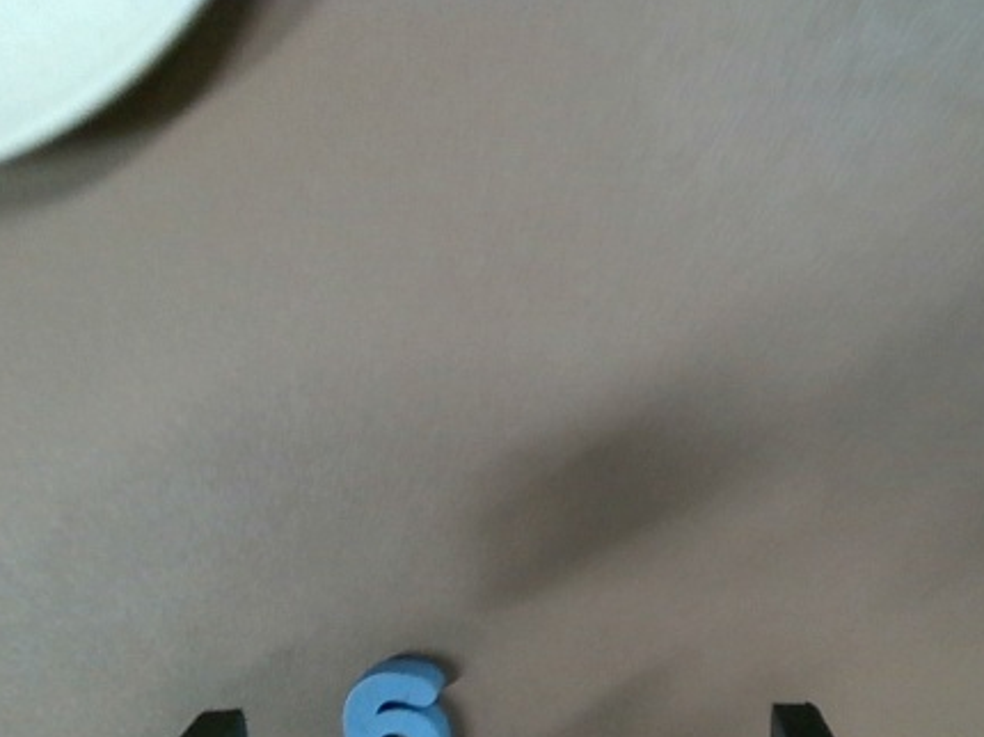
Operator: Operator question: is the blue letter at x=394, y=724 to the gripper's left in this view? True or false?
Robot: true
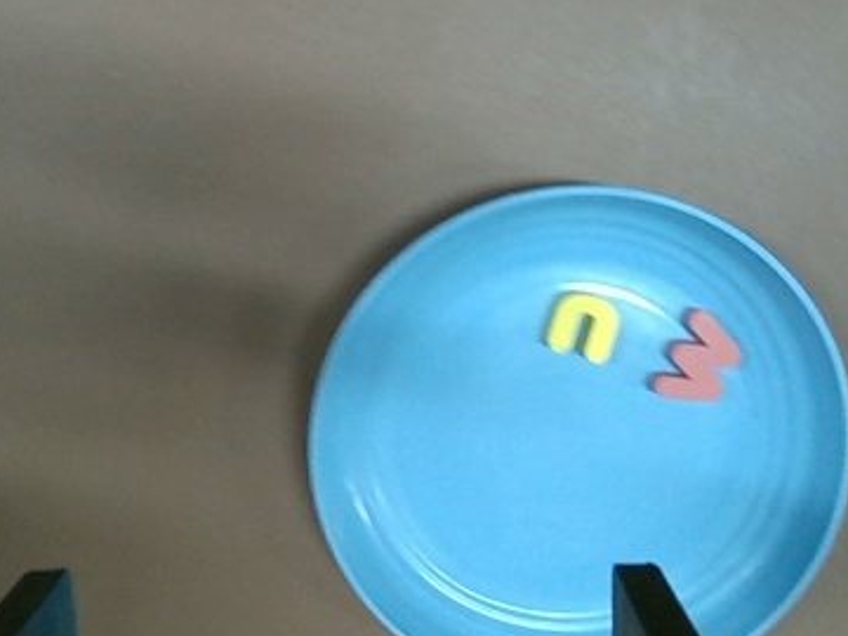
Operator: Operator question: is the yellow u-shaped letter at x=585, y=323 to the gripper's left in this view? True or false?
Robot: false
